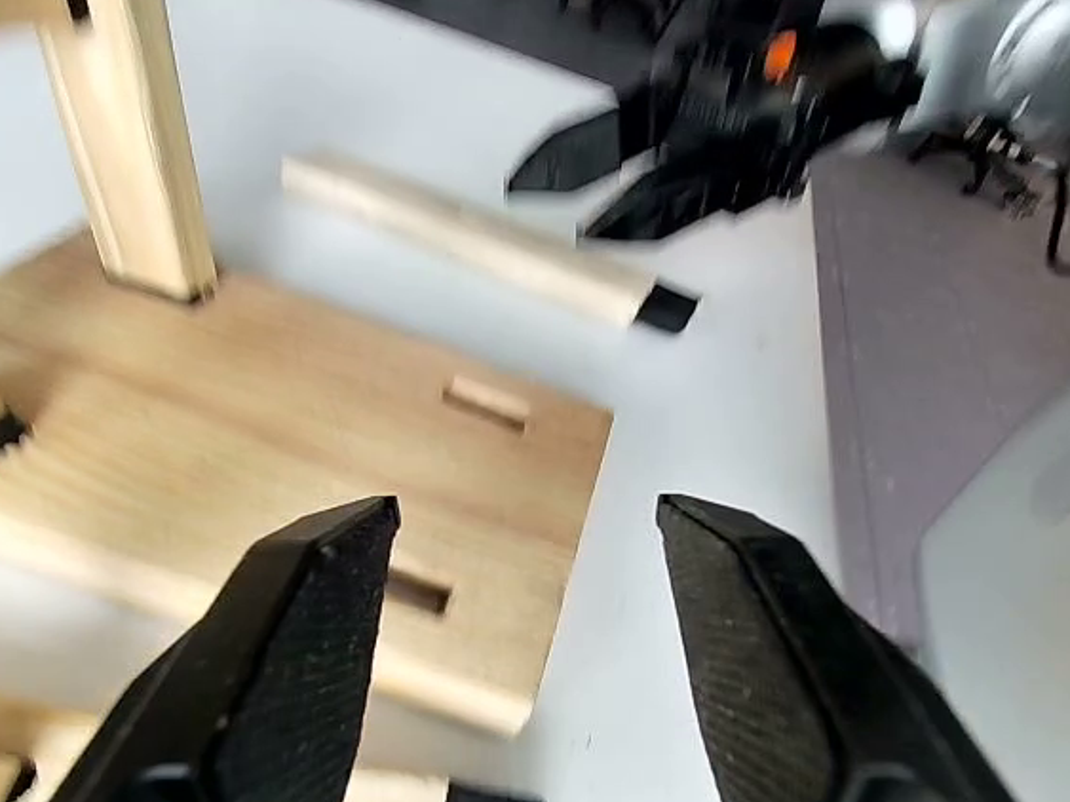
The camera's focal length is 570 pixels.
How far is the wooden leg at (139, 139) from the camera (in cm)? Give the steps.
Actual size ≈ 3.8 cm
Opposite edges: (73, 152), (187, 131)
Size in the image = √((187 − 73)² + (152 − 131)²) = 116 px
Depth = focal length × actual size ÷ size in the image = 570 × 3.8 ÷ 116 = 18.7 cm
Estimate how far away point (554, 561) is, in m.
0.196
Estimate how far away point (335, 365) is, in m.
0.230
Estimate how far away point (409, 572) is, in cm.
18.2
